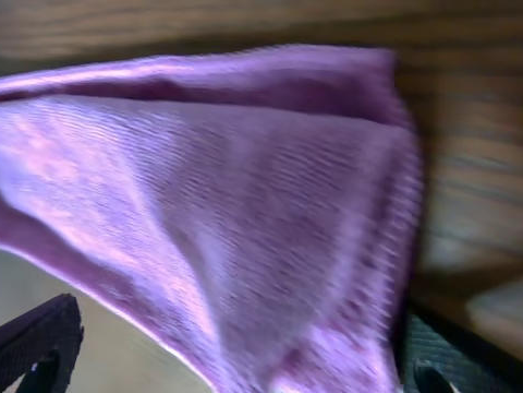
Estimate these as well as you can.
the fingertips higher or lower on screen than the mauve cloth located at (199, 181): Lower.
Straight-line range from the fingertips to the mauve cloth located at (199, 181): 1.6 in.
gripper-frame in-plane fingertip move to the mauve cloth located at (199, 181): Left by 0.4 in, up by 1.3 in.
